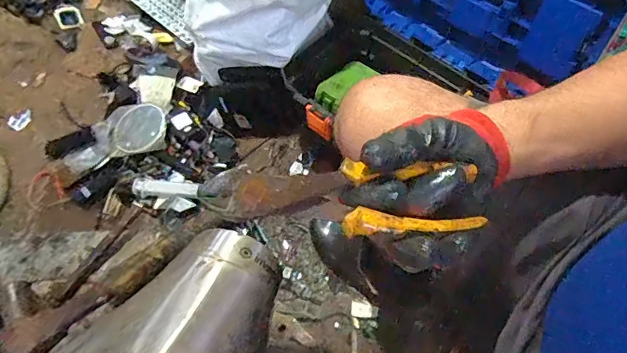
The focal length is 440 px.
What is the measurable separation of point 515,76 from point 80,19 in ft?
3.662

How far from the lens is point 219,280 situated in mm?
405

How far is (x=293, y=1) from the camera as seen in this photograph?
2.522ft

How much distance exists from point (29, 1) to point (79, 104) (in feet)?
1.305

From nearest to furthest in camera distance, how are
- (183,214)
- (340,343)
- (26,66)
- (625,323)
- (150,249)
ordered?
1. (625,323)
2. (150,249)
3. (340,343)
4. (183,214)
5. (26,66)

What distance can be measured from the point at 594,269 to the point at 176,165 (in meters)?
0.840

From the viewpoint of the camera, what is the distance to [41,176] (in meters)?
1.029

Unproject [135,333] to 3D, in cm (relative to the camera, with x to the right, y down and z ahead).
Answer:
(-12.0, 10.8, 34.8)

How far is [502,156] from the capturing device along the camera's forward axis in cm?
32.6

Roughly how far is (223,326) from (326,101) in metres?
0.580

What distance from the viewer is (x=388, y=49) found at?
916 millimetres

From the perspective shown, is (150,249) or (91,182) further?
(91,182)

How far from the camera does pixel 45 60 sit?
1.183 metres

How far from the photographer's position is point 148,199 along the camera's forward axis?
97.5 centimetres

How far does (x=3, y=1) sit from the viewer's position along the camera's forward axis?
125.8 cm

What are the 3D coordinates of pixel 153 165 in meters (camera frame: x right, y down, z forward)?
(-0.328, -0.029, 1.015)

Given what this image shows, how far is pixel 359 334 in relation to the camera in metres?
0.810

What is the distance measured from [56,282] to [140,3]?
0.908m

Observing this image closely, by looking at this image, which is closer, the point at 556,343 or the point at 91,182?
the point at 556,343

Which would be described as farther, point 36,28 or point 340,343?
point 36,28

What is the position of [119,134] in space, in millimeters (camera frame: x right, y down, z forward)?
(-408, -98, 1039)

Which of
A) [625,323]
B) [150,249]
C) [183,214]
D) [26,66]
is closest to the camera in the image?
[625,323]

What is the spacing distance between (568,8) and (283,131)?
612mm
